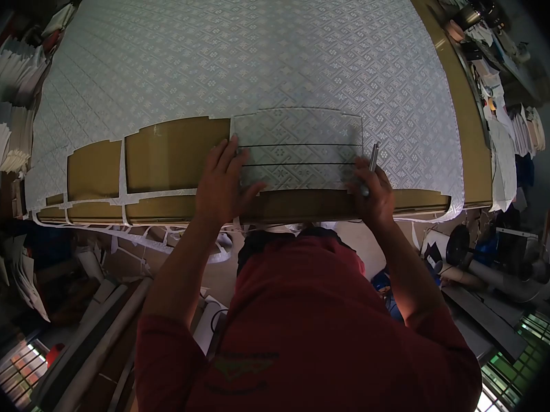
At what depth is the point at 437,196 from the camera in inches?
16.71

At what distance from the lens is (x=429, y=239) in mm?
1395

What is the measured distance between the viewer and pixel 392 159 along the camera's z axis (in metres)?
0.41

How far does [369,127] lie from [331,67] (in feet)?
0.54

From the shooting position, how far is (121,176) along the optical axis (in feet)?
1.32

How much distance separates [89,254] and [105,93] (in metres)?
1.69

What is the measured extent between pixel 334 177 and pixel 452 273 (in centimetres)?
191.3

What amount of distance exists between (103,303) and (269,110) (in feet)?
5.58

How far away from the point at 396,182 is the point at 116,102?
0.72 meters

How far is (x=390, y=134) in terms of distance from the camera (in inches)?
16.06

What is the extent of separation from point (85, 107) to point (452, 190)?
1.07 m

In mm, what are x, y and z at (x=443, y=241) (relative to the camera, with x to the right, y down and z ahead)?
(1475, 322, 1391)

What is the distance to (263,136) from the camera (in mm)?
402

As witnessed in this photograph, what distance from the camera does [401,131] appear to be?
407 millimetres

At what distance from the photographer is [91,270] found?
50.22 inches

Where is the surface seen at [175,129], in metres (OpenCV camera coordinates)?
(-0.216, -0.167, 0.400)

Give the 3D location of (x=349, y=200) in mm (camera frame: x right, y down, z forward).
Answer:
(154, -10, 416)

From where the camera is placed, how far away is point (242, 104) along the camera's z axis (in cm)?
39.6

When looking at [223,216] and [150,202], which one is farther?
[150,202]
